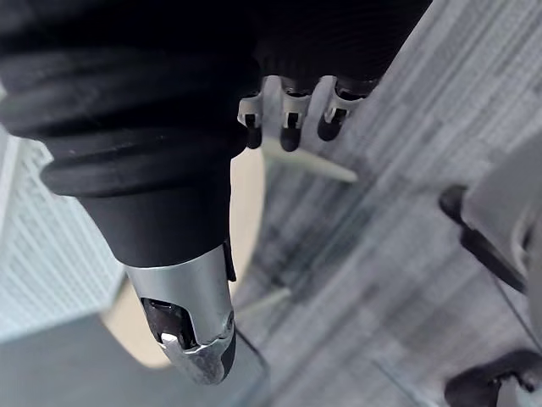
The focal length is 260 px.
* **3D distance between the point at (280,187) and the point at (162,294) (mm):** 682
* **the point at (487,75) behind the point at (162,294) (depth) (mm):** 412
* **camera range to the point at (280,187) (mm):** 743
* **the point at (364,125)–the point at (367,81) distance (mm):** 585
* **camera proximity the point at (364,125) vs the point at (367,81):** point at (367,81)
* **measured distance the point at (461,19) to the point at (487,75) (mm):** 129
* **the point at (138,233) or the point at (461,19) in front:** point at (138,233)
